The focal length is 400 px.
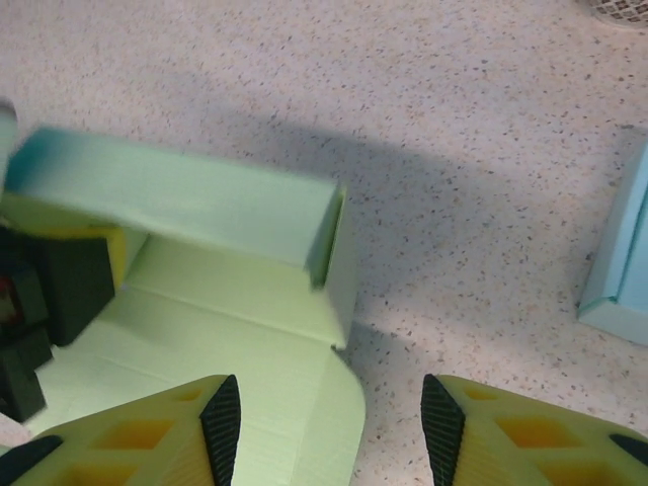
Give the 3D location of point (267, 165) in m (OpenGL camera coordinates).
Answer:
(-0.046, 0.065, -0.317)

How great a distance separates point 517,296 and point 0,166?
0.872ft

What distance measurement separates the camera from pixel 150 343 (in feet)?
0.907

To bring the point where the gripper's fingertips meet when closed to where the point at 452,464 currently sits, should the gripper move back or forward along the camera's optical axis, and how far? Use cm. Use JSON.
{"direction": "back", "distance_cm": 1.9}

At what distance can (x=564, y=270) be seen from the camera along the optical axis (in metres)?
0.242

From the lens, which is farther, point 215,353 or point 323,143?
point 323,143

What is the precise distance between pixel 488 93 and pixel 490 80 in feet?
0.040

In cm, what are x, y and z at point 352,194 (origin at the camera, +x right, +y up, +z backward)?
(2.0, 3.8, -29.2)

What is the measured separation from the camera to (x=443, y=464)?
0.079 meters

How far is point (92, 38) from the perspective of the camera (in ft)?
1.387

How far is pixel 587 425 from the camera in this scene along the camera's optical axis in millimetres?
65

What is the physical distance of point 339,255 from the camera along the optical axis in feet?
0.538

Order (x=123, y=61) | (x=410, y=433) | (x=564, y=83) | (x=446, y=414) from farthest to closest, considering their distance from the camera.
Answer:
(x=123, y=61)
(x=564, y=83)
(x=410, y=433)
(x=446, y=414)

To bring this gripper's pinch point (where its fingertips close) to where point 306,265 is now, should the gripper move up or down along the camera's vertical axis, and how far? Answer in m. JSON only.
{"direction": "up", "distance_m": 0.028}

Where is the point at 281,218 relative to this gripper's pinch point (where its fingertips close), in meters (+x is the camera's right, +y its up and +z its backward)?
(-0.017, 0.045, -0.049)

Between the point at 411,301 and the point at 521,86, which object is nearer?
the point at 411,301

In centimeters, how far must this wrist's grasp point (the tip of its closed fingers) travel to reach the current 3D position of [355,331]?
16.8

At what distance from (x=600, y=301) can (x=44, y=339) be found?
0.849ft

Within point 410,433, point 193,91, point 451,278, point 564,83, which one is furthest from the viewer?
point 193,91

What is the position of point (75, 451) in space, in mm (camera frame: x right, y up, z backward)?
(-38, -31, -59)

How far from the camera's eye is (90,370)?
0.925ft

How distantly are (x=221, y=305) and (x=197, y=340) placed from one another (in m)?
0.029

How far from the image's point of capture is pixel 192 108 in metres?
0.356

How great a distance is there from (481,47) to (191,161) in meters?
0.260

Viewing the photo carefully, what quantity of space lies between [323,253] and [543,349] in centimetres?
16.8

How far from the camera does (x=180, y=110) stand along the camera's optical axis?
1.175ft

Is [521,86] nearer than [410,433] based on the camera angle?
No
